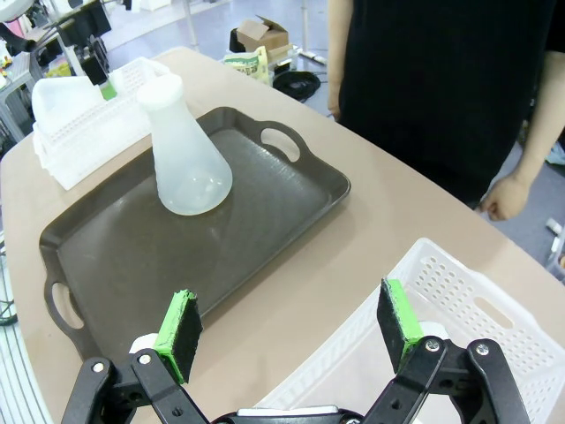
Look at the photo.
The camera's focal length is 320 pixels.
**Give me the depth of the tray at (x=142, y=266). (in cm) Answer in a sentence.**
In camera coordinates, the tray at (x=142, y=266) has a depth of 37.7 centimeters.

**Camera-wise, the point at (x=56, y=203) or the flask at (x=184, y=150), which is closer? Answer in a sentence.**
From the camera's viewpoint, the closer of the point at (x=56, y=203) and the flask at (x=184, y=150) is the flask at (x=184, y=150).

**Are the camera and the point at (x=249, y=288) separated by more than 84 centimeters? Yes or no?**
no

